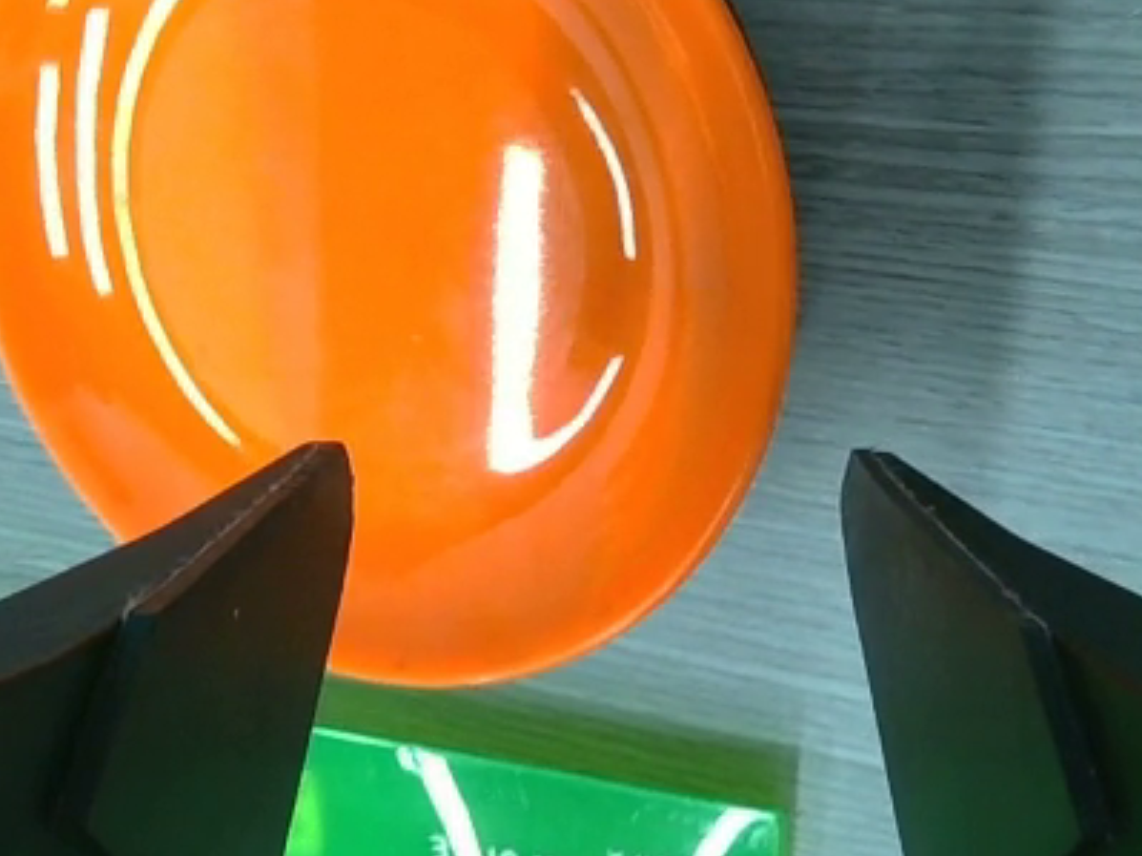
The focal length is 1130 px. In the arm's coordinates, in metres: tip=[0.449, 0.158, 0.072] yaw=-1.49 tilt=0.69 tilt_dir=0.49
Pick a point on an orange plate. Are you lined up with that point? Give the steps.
Orange plate: at (362, 118)
Spot straight below the gripper: (646, 409)
Offset right in the picture: about -0.052 m
Offset up in the picture: about 0.042 m
Picture right, in the arm's axes = (cos(yaw), sin(yaw)) = (cos(-1.49), sin(-1.49)) = (0.081, -0.997)
Picture up, in the arm's axes = (-sin(yaw), cos(yaw)) = (0.997, 0.081)
Move = offset right * picture right + offset up * picture up = -0.052 * (0.081, -0.997) + 0.042 * (0.997, 0.081) = (0.038, 0.055) m
New position = tip + move = (0.449, 0.158) + (0.038, 0.055) = (0.487, 0.213) m
Length of the move = sqrt(0.038^2 + 0.055^2) = 0.067 m
Lined up (within 0.02 m)? 0.067 >= 0.02, so no
